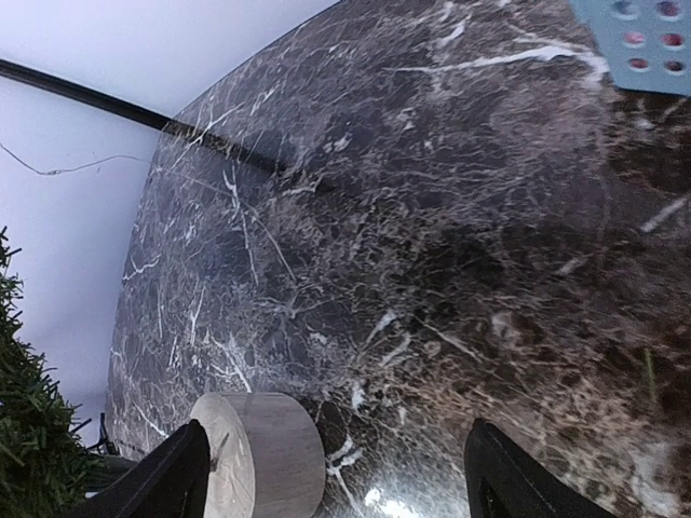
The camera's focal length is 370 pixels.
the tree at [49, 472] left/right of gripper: left
